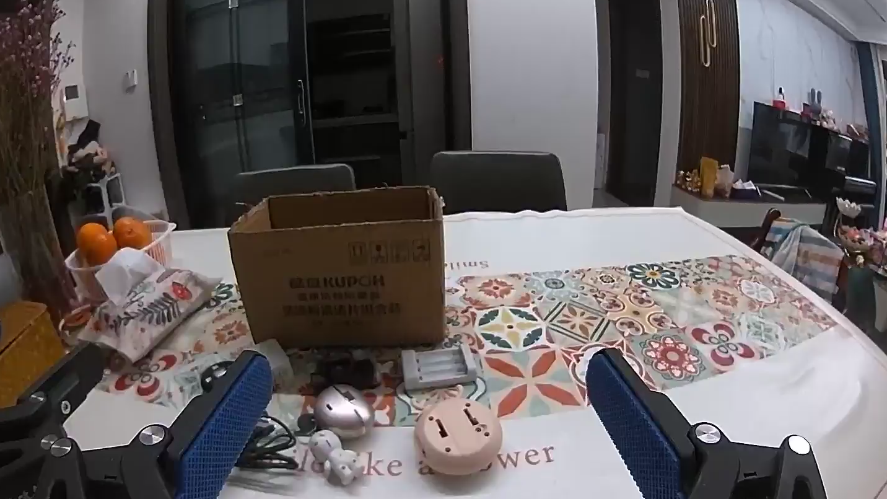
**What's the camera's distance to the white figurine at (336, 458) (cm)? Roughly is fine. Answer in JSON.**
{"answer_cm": 26}

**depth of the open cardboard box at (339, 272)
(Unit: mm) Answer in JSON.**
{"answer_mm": 391}

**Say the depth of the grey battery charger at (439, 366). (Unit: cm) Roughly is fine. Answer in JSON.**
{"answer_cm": 39}

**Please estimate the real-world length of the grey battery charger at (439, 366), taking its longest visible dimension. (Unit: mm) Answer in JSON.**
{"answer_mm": 78}

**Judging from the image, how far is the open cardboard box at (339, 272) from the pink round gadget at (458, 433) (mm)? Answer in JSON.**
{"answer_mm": 204}

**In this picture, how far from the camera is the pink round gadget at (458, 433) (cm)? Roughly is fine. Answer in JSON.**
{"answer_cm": 27}

